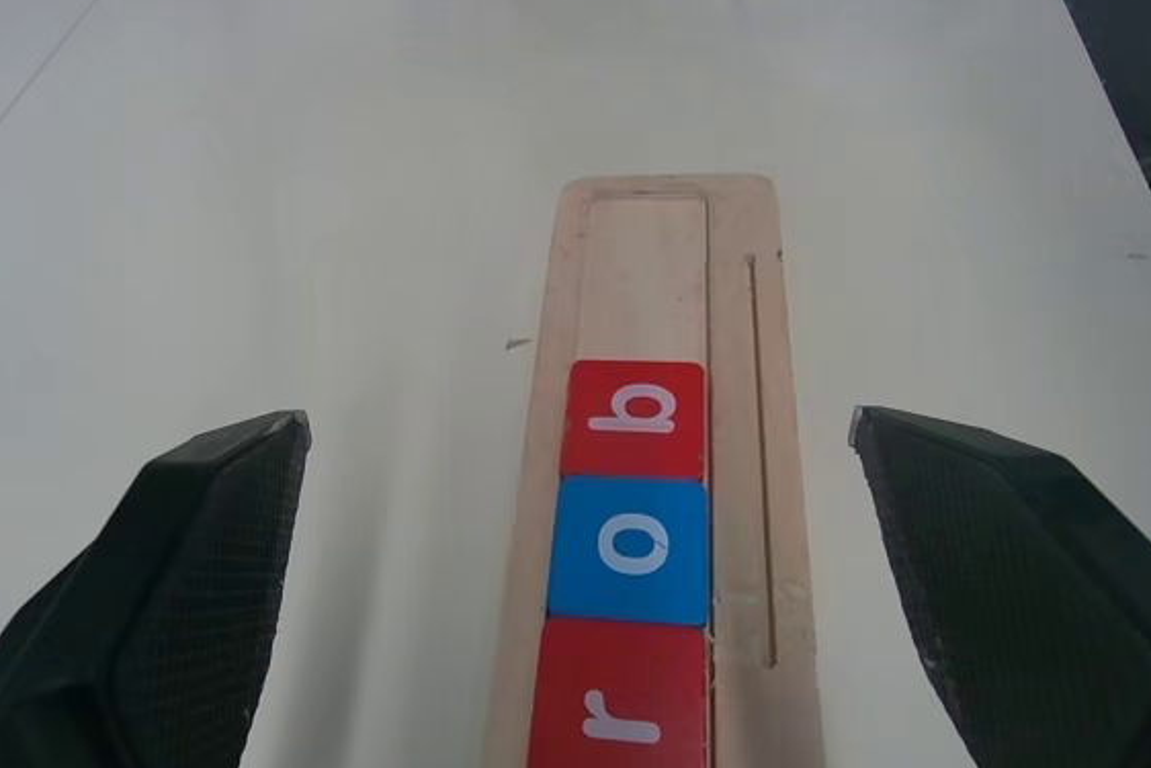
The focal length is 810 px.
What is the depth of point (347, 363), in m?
0.211
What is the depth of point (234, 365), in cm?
21.6
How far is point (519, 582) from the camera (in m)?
0.163
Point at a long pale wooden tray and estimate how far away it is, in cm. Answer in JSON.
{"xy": [666, 263], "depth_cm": 20.9}
